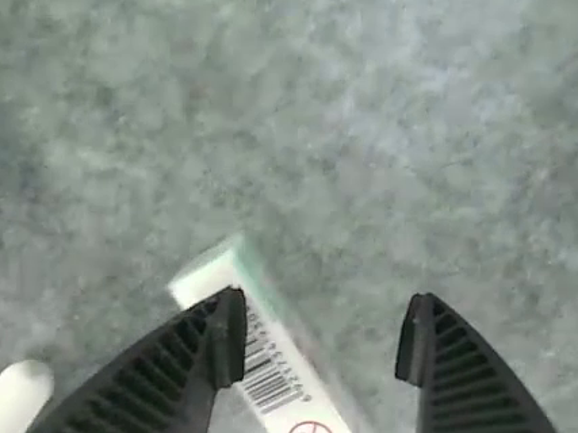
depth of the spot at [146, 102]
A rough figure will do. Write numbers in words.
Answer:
One hundred thirty-one millimetres
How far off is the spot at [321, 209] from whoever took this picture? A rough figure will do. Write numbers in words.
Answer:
One hundred thirty-seven millimetres
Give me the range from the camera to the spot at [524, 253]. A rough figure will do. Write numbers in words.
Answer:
One hundred forty-one millimetres
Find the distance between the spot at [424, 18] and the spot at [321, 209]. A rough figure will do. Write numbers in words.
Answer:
Forty-seven millimetres
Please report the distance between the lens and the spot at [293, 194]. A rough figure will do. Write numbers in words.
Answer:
One hundred thirty-six millimetres
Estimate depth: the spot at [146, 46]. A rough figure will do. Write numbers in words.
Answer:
One hundred twenty-nine millimetres
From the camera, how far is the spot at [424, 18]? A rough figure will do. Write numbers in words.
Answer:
One hundred thirty-two millimetres
